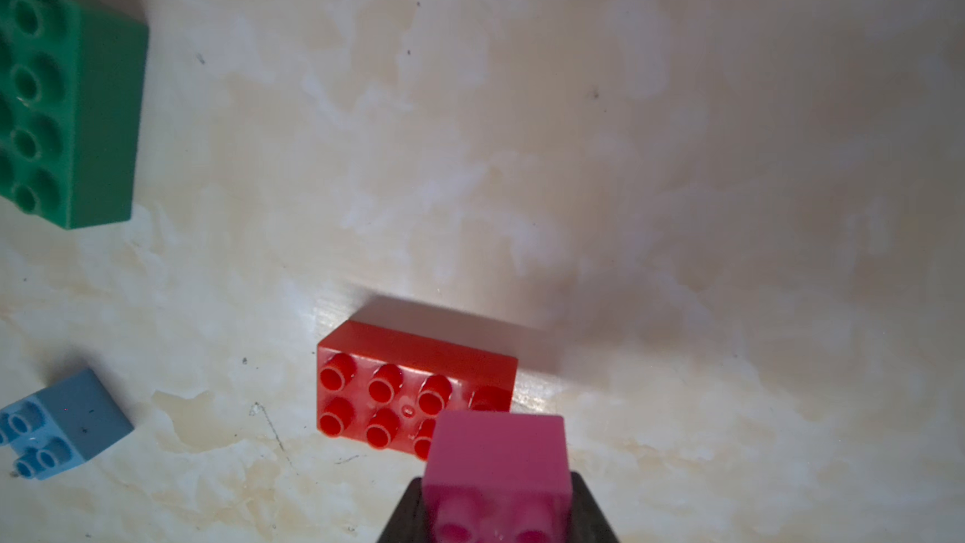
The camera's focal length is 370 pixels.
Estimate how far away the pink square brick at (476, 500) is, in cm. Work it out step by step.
True size ≈ 3.1 cm
Edges: (423, 498), (569, 505)
Apparent size = √((569 - 423)² + (505 - 498)²) = 146 px
Depth = focal length · true size / apparent size = 370 · 3.1 / 146 = 7.9 cm
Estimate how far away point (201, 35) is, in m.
0.115
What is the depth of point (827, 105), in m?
0.099
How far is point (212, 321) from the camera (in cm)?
14.5
